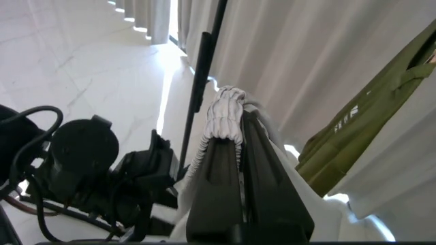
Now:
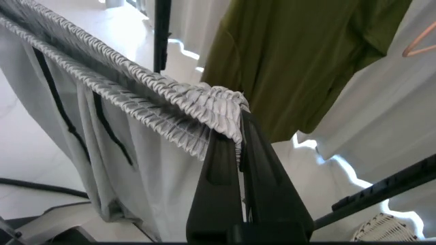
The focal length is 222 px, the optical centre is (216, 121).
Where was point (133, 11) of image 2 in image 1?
[174, 48]
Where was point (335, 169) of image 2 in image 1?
[370, 231]
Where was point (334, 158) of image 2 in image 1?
[369, 218]
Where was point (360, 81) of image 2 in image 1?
[402, 139]
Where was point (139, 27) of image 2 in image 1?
[178, 62]
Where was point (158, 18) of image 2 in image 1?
[200, 66]
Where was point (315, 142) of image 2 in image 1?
[347, 197]
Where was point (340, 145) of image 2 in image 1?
[378, 205]
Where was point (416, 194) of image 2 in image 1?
out of view
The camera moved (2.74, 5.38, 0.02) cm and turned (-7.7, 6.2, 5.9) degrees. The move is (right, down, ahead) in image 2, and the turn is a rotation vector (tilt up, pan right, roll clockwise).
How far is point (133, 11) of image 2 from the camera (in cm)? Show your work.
Same point in image 1: (174, 48)
Lens distortion: small
Corrected for the turn = (174, 48) rotated by (7.7, -6.2, -5.9) degrees = (136, 17)
Disparity in y = 17 − 11 = 6 px, too small to triangulate
Estimated depth ≈ 176.6 cm
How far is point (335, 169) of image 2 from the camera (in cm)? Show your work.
Same point in image 1: (370, 231)
Lens distortion: small
Corrected for the turn = (370, 231) rotated by (7.7, -6.2, -5.9) degrees = (338, 177)
Disparity in y = 177 − 169 = 8 px, too small to triangulate
Estimated depth ≈ 126.1 cm
